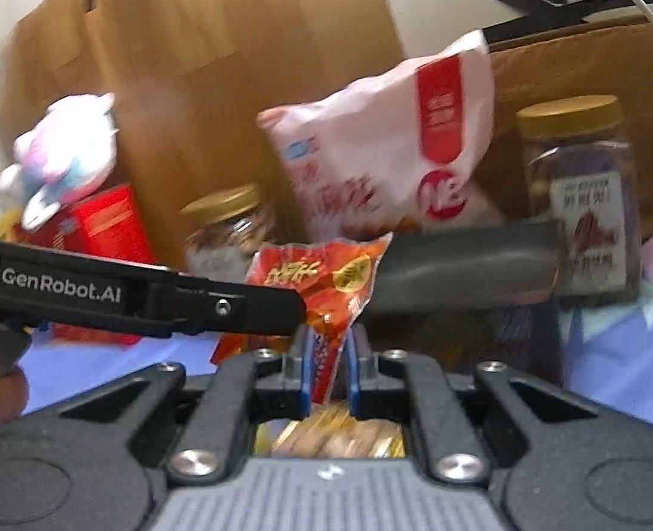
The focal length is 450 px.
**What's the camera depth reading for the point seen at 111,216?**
Approx. 0.518m.

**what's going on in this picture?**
a black gripper is holding a small shiny red packet in front of a table with jars, a big pink bag and a plush toy on it.

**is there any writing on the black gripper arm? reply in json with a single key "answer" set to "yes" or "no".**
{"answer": "yes"}

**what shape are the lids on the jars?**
the lids are round.

